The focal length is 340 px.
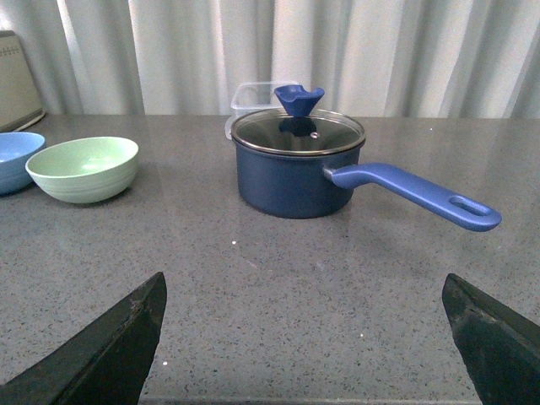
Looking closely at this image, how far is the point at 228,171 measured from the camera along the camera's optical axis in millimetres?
526

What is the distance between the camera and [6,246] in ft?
1.208

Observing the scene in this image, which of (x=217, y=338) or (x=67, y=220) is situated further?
(x=67, y=220)

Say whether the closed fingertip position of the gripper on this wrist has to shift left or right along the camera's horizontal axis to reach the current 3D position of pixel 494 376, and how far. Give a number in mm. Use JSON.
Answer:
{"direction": "right", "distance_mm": 46}

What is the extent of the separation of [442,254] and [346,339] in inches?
6.35

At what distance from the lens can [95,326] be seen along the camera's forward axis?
75mm

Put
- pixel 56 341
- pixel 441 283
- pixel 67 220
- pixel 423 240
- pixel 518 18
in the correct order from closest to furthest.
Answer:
pixel 56 341 → pixel 441 283 → pixel 423 240 → pixel 67 220 → pixel 518 18

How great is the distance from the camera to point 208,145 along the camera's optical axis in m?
0.624

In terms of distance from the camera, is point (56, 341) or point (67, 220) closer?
point (56, 341)

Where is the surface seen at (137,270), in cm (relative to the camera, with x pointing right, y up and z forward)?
(-13.3, -6.4, 33.5)

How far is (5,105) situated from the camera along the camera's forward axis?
65.2cm

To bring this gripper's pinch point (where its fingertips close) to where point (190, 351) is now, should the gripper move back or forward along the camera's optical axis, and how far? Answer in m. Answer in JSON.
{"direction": "forward", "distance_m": 0.157}

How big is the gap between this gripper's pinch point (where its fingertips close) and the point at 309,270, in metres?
0.239

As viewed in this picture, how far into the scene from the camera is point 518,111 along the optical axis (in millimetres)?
784

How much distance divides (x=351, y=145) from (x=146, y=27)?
0.567 meters

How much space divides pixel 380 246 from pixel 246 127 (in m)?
0.216

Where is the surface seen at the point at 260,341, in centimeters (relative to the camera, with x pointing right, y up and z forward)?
(-0.8, -10.6, 26.5)

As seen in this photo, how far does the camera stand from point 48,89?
0.782 meters

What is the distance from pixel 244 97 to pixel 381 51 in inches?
12.13

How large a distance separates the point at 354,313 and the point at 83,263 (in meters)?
0.272

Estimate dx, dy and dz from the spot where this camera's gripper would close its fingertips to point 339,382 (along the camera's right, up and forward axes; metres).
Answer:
(0.041, -0.102, 0.135)

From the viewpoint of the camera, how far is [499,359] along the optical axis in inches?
3.08

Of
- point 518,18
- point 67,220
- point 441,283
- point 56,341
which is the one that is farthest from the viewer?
point 518,18

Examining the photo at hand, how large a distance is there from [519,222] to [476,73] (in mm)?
506

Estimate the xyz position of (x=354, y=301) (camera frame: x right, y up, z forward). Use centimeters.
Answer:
(7.5, -8.5, 29.9)

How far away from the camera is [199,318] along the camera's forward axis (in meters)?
0.283

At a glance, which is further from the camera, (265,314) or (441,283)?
(441,283)
